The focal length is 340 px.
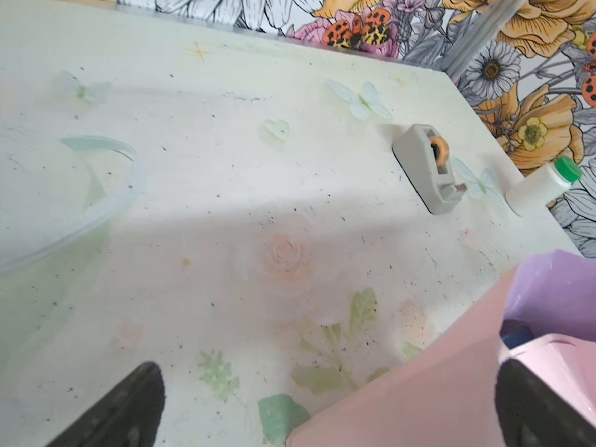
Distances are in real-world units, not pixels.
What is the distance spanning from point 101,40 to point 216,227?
0.24 metres

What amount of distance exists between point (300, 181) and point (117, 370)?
23.0 cm

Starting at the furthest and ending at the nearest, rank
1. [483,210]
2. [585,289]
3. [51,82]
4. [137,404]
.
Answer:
1. [483,210]
2. [51,82]
3. [585,289]
4. [137,404]

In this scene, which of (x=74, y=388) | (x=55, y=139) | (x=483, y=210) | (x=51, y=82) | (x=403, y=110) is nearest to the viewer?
(x=74, y=388)

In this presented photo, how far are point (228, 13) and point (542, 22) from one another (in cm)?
62.6

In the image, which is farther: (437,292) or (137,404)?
(437,292)

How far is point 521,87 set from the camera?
67.6 centimetres

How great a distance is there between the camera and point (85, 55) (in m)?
0.36

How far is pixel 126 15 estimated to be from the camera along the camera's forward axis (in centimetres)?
40.9

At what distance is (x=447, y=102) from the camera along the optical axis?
2.164 feet

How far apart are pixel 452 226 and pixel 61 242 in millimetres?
431

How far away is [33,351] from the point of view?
23.2cm

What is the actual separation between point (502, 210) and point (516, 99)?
31.2 centimetres

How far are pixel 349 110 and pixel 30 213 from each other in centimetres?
38.9

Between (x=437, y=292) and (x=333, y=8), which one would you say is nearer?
(x=437, y=292)

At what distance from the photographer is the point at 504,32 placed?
0.69 metres

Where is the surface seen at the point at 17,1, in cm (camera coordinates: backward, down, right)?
(-35.4, -20.9, -27.9)

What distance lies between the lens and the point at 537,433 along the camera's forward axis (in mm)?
78

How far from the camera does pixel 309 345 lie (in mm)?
300

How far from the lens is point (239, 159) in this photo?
1.212 feet

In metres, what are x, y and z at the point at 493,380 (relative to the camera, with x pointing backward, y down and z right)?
(-0.112, 0.048, 0.064)

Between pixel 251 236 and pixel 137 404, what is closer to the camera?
pixel 137 404

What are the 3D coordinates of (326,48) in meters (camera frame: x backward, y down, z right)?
(-0.602, -0.303, 0.054)
